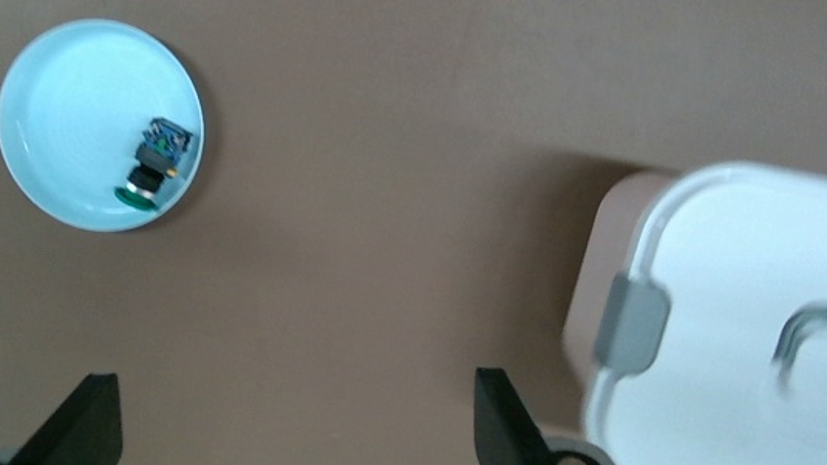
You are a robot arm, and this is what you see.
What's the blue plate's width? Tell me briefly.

Roughly 7.4 inches.

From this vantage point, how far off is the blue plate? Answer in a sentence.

Its depth is about 21.2 inches.

